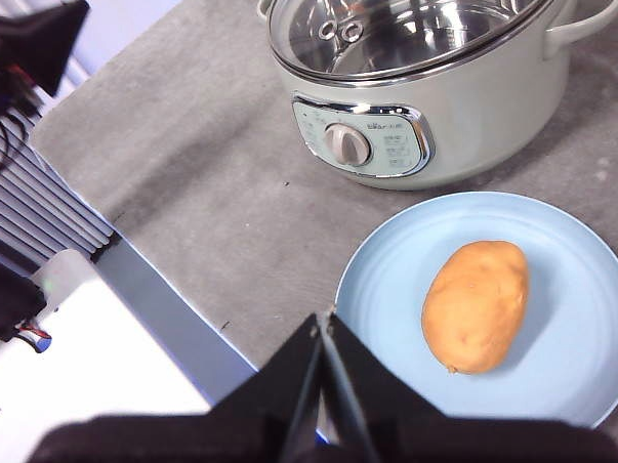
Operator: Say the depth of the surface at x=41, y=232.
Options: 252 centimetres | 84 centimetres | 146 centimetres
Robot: 146 centimetres
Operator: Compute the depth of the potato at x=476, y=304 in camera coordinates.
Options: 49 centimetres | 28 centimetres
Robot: 28 centimetres
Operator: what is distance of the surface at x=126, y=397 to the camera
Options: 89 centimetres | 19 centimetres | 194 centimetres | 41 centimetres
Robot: 41 centimetres
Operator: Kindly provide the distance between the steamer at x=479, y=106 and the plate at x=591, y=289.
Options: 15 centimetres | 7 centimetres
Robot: 15 centimetres
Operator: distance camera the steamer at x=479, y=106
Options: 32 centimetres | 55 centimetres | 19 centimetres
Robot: 32 centimetres
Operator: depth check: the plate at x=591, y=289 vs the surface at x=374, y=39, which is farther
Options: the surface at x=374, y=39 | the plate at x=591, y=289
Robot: the surface at x=374, y=39
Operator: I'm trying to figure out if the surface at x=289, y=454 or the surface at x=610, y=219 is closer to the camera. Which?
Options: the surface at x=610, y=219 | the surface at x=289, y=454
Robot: the surface at x=289, y=454
